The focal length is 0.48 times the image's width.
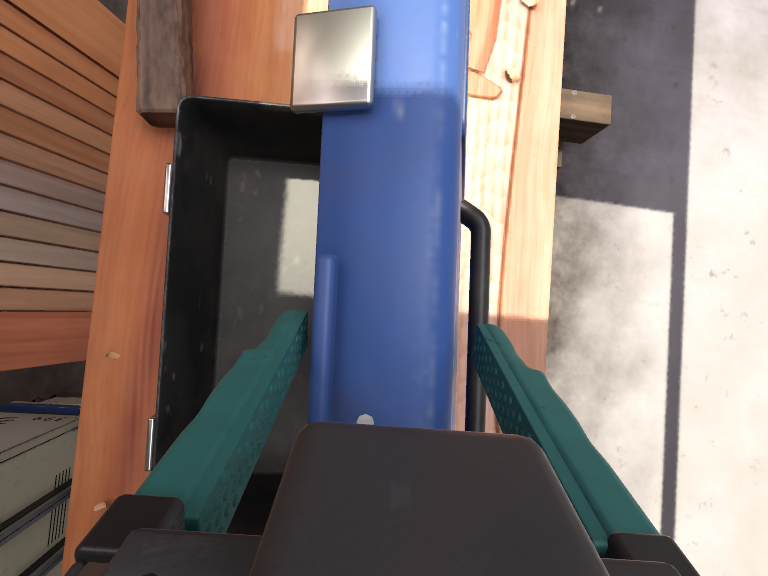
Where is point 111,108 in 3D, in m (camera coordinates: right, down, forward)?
(-0.609, -0.401, 0.850)

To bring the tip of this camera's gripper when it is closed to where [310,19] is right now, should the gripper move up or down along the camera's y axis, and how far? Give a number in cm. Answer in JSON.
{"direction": "up", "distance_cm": 12.7}

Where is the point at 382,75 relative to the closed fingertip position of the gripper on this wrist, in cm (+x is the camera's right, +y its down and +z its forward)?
(-0.4, -10.5, -1.7)

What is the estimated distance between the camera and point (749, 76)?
1.47m

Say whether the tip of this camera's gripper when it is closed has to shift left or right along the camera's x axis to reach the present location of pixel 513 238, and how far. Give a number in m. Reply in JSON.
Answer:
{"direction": "right", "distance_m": 0.168}

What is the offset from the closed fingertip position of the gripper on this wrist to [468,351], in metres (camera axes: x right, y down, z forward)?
(0.048, 0.018, 0.064)

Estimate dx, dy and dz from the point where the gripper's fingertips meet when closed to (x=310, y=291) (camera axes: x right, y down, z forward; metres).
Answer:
(-0.093, -0.016, 0.299)

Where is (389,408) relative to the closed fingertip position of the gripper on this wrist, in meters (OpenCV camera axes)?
(-0.001, 0.025, -0.024)

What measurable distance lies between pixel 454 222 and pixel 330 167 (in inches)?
2.13

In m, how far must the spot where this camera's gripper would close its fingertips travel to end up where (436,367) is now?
0.03

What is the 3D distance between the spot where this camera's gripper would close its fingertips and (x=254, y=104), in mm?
292

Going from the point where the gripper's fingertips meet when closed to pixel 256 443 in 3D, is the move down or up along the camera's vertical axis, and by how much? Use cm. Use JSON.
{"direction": "down", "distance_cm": 2.1}

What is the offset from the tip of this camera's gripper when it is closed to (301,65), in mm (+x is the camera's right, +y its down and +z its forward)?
(-36, -109, -17)

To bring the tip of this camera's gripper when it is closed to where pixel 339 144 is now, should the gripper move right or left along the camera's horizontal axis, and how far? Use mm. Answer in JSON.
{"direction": "left", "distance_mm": 21}

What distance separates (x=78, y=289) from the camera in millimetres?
804

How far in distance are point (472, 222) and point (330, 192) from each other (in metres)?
0.11

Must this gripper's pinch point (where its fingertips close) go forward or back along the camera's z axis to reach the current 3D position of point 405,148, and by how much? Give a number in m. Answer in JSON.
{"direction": "back", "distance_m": 0.020}

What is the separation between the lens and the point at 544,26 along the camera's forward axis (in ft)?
1.70

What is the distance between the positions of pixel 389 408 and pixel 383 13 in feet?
0.51

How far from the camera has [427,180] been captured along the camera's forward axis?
0.15 m
